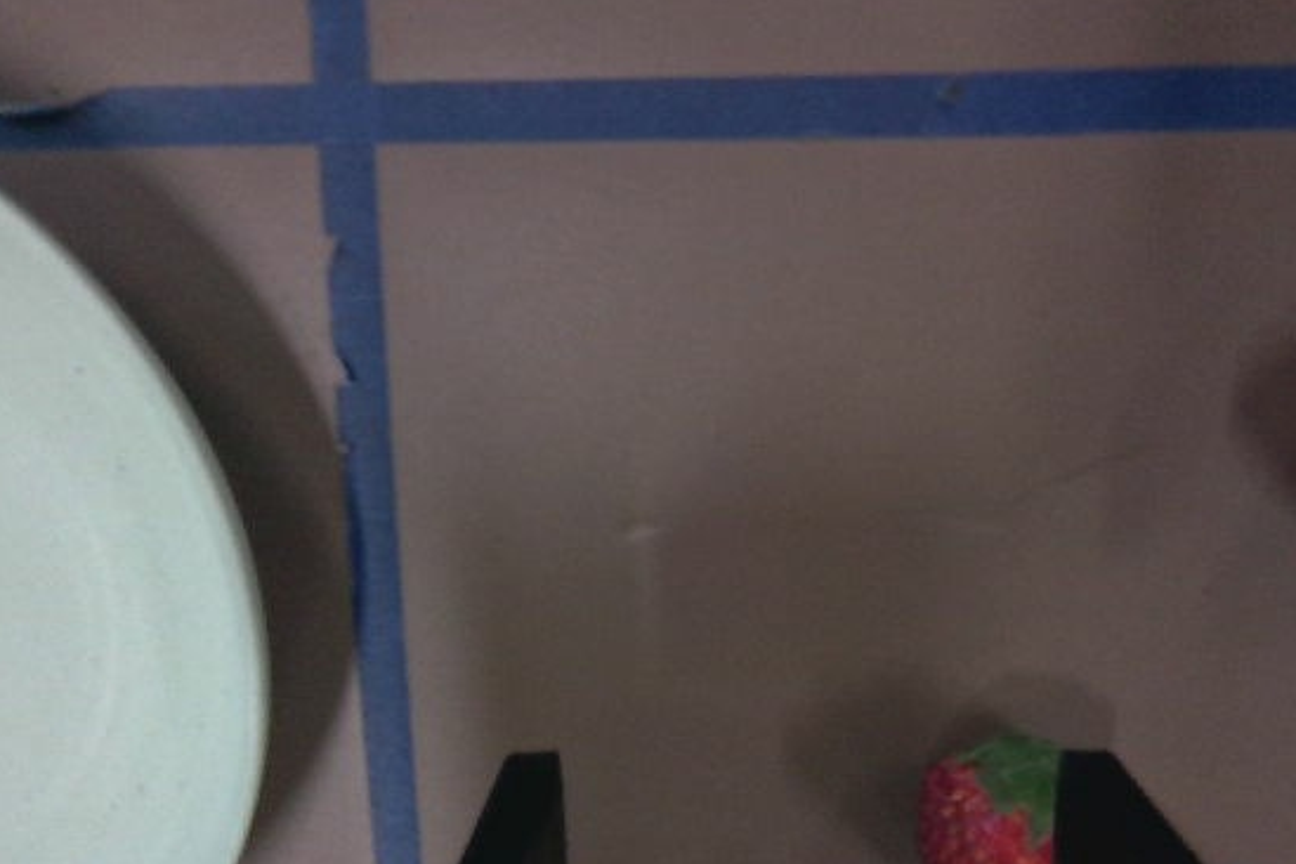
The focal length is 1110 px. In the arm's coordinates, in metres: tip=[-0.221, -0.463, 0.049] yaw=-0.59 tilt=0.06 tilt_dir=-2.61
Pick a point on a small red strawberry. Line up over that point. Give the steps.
Small red strawberry: pixel (985, 796)
Where the gripper would land: (803, 674)
Offset right in the picture ≈ 0.031 m
Offset up in the picture ≈ -0.013 m
Picture right, in the arm's axes = (cos(yaw), sin(yaw)) = (cos(-0.59), sin(-0.59)) = (0.831, -0.556)
Picture up, in the arm's axes = (-sin(yaw), cos(yaw)) = (0.556, 0.831)
Move = offset right * picture right + offset up * picture up = 0.031 * (0.831, -0.556) + (-0.013) * (0.556, 0.831) = (0.019, -0.028) m
New position = tip + move = (-0.221, -0.463) + (0.019, -0.028) = (-0.202, -0.491) m
Distance to move = sqrt(0.019^2 + (-0.028)^2) = 0.034 m
Lined up already (within 0.02 m)? 0.034 >= 0.02, so no
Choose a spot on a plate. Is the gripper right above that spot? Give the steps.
Plate: pixel (109, 629)
Where the gripper would land: (803, 674)
Offset right in the picture ≈ -0.128 m
Offset up in the picture ≈ 0.013 m
Picture right, in the arm's axes = (cos(yaw), sin(yaw)) = (cos(-0.59), sin(-0.59)) = (0.831, -0.556)
Picture up, in the arm's axes = (-sin(yaw), cos(yaw)) = (0.556, 0.831)
Move = offset right * picture right + offset up * picture up = -0.128 * (0.831, -0.556) + 0.013 * (0.556, 0.831) = (-0.099, 0.082) m
New position = tip + move = (-0.221, -0.463) + (-0.099, 0.082) = (-0.320, -0.381) m
Distance to move = sqrt((-0.099)^2 + 0.082^2) = 0.129 m
Lined up (within 0.02 m)? 0.129 >= 0.02, so no
